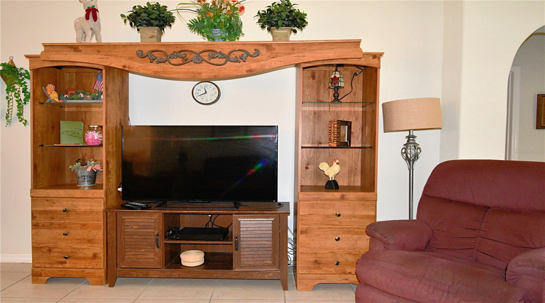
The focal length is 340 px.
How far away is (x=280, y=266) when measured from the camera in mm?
2635

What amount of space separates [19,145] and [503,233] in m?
3.97

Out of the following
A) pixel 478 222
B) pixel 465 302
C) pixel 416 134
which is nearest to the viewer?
pixel 465 302

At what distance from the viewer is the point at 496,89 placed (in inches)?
111

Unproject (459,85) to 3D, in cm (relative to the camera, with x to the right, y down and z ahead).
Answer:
(156, -55, 286)

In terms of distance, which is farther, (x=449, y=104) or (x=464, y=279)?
(x=449, y=104)

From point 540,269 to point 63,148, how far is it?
3540 millimetres

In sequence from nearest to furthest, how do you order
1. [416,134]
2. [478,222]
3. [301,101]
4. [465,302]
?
[465,302] → [478,222] → [301,101] → [416,134]

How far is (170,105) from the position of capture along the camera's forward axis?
3170 mm

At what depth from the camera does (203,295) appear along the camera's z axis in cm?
253

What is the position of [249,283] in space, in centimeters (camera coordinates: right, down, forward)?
(-18, 106, 275)

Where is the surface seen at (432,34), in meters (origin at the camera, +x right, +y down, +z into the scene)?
(1.46, -1.07, 3.13)

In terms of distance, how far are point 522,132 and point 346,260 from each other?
2.64m

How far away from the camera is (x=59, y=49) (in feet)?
8.87

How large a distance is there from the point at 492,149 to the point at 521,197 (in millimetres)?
914

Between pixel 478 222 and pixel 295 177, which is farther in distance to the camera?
pixel 295 177

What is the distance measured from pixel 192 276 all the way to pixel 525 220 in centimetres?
226

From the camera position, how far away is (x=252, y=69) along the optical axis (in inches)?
102

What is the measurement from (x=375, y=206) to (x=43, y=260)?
104 inches

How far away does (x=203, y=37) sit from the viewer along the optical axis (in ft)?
9.59

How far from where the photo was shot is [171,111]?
3.17 metres

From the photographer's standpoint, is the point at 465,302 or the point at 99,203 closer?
the point at 465,302

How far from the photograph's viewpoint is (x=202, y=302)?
2424 millimetres
